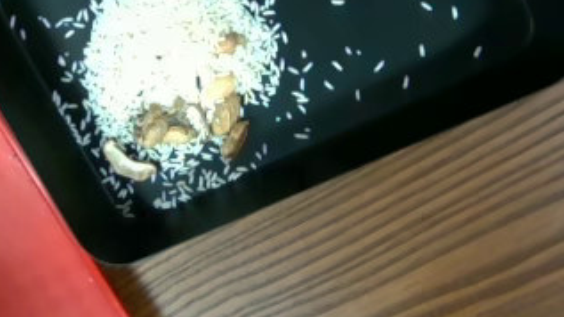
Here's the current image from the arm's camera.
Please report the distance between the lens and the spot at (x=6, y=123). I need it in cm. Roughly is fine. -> ~30 cm.
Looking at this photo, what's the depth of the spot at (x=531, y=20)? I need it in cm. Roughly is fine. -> ~30 cm.
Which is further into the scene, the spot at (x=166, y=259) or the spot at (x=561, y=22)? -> The spot at (x=166, y=259).
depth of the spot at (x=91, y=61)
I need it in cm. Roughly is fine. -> ~32 cm.
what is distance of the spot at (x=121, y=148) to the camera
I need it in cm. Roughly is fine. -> ~33 cm.
